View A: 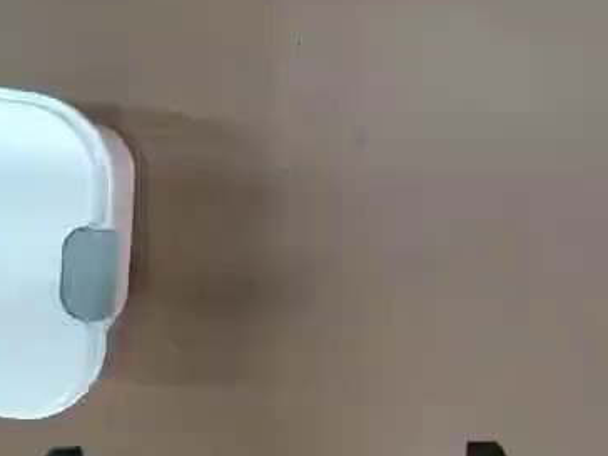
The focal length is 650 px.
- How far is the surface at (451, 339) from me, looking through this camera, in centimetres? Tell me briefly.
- 59cm or so.
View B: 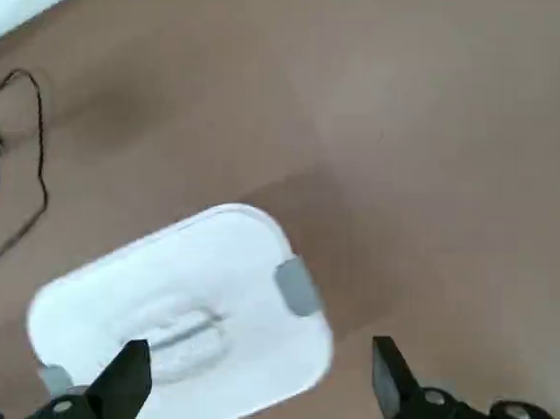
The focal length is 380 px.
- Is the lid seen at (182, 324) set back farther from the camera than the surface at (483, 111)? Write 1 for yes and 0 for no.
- 0
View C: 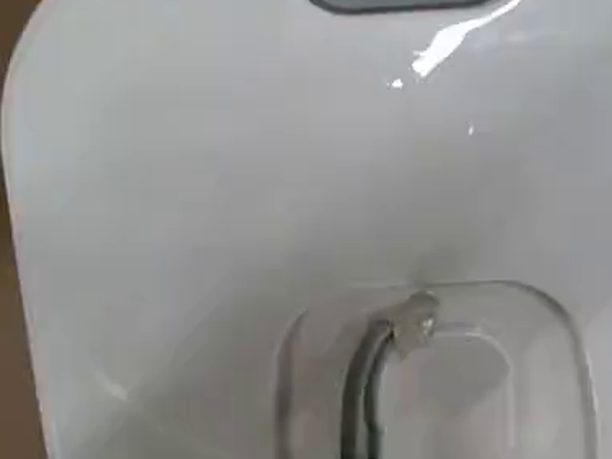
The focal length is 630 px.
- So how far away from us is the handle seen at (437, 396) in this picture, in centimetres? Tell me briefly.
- Somewhere near 18cm.
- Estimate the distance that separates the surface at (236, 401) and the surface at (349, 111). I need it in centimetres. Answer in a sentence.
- I get 9cm.
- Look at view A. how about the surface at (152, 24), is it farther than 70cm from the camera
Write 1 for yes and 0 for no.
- 0
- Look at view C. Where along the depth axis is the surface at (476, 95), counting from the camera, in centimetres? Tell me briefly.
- Maybe 17cm.
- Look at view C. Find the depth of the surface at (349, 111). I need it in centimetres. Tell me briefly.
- Roughly 17cm from the viewpoint.
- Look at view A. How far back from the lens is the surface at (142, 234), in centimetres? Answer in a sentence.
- That's 60cm.
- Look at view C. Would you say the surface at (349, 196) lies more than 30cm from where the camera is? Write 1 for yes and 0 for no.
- 0
